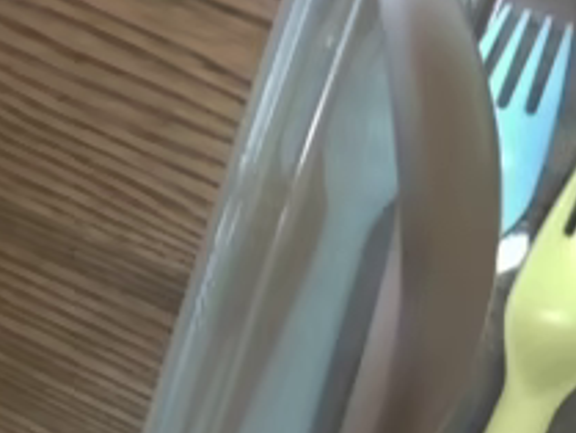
**Work out whether pixel (166, 230) or pixel (403, 64) is the more distant one.**
pixel (166, 230)

**i need the depth for pixel (340, 122)
A rough figure will do.**
0.22 m

**Please determine how far apart pixel (403, 64) and pixel (395, 406) are. A rough figure will do.**
0.03 m

**the depth at pixel (4, 279)? A rough figure will do.**
0.24 m

**Please tell me the depth of pixel (359, 103) as seen from the camera. A rough figure will do.**
0.22 m

**What depth would a depth sensor at the camera report for pixel (395, 406)? A rough figure will do.**
0.09 m

